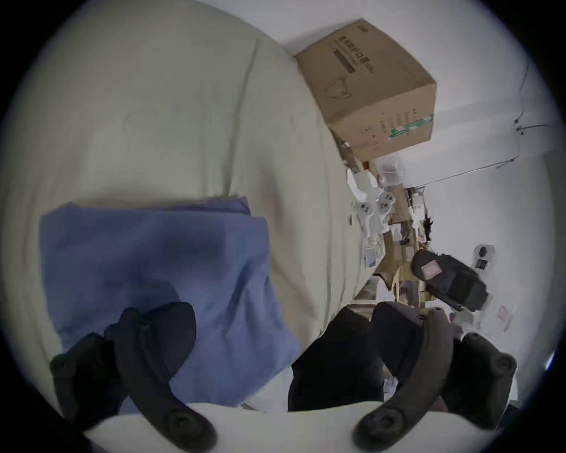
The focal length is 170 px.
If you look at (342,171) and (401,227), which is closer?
(342,171)

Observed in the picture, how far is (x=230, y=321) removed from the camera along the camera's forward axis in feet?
0.486

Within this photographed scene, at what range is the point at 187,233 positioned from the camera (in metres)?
0.122

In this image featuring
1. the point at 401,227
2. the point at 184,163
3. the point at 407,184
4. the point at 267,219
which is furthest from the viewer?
the point at 407,184

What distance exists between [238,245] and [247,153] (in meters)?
0.133

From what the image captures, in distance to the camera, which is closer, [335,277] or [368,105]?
[335,277]

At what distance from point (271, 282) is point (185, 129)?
213 millimetres

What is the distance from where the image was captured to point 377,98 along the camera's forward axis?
1.396ft

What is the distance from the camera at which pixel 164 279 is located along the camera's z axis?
97mm

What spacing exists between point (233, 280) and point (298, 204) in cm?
17.4

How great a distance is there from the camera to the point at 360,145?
73.2 cm

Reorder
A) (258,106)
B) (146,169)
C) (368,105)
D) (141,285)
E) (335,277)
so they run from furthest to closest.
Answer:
(368,105) > (335,277) > (258,106) > (146,169) > (141,285)

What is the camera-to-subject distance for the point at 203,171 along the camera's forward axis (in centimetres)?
16.3

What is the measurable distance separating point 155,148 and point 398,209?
165.6 centimetres

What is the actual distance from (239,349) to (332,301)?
22.3 cm

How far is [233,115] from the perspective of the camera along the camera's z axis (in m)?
0.209

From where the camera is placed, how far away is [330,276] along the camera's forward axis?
0.323 metres

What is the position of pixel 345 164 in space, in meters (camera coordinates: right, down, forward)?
(0.234, -0.239, 0.582)

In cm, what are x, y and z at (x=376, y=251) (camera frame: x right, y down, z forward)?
(39.6, 10.4, 64.3)

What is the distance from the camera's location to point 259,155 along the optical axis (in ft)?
0.767

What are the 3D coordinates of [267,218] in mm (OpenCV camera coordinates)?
(-21, -11, 222)

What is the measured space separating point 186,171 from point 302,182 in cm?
21.1

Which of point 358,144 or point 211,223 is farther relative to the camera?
point 358,144
